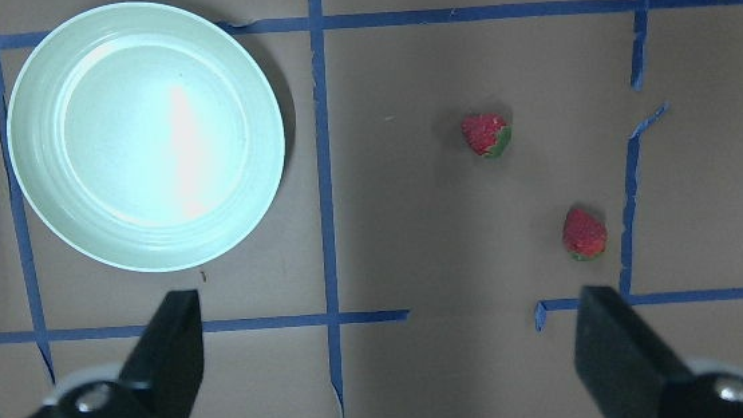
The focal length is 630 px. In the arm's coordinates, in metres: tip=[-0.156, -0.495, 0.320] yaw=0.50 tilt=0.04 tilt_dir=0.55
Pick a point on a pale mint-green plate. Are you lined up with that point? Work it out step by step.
Pale mint-green plate: pixel (146, 134)
Going straight down, the gripper lands at: (352, 118)
Error right in the image ≈ -0.154 m
Error up in the image ≈ -0.008 m
Image right, in the arm's axes = (cos(yaw), sin(yaw)) = (cos(0.50), sin(0.50)) = (0.878, 0.479)
Image up, in the arm's axes = (-sin(yaw), cos(yaw)) = (-0.479, 0.878)
Move = error right × image right + error up × image up = -0.154 × (0.878, 0.479) + (-0.008) × (-0.479, 0.878) = (-0.131, -0.081) m
Goal = tip + move = (-0.156, -0.495) + (-0.131, -0.081) = (-0.287, -0.576) m
Length of the move = √((-0.131)² + (-0.081)²) = 0.154 m
Lined up (within 0.02 m)? 0.154 ≥ 0.02, so no
